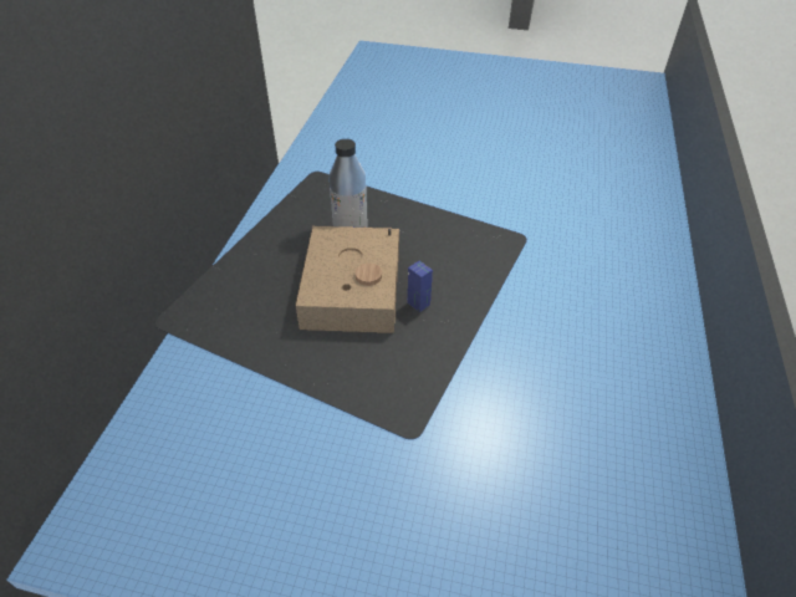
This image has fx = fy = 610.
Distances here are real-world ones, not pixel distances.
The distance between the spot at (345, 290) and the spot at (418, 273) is 11.0 centimeters.
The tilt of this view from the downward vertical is 44 deg.
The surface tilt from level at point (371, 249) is 0 deg.
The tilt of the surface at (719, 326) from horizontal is 90 deg.
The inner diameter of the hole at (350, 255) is 3.6 centimeters.
